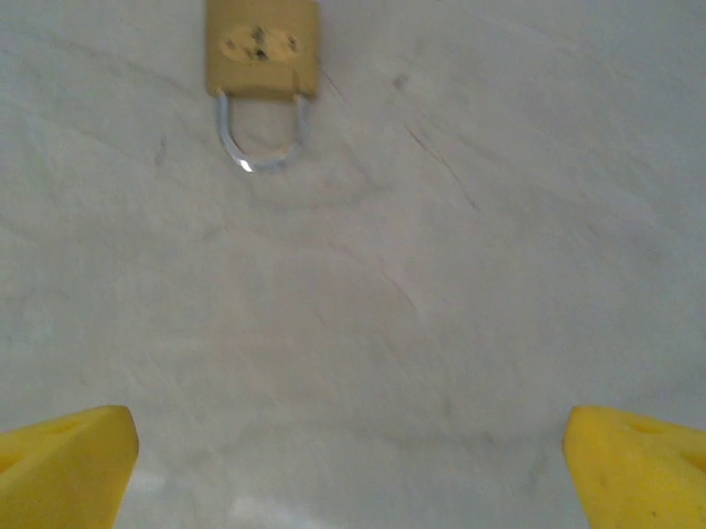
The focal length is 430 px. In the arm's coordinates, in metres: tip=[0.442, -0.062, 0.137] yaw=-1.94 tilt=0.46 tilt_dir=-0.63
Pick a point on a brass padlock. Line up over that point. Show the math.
Brass padlock: at (263, 46)
Going straight down, the gripper lands at: (317, 339)
Offset right in the image ≈ -0.024 m
Offset up in the image ≈ 0.125 m
Image right, in the arm's axes = (cos(yaw), sin(yaw)) = (cos(-1.94), sin(-1.94)) = (-0.361, -0.933)
Image up, in the arm's axes = (-sin(yaw), cos(yaw)) = (0.933, -0.361)
Move = offset right · image right + offset up · image up = -0.024 · (-0.361, -0.933) + 0.125 · (0.933, -0.361) = (0.125, -0.023) m
Target = tip + move = (0.442, -0.062) + (0.125, -0.023) = (0.567, -0.085) m
Distance to move = √(0.125² + (-0.023)²) = 0.127 m
Lined up before the move (within 0.02 m)? 0.127 ≥ 0.02, so no
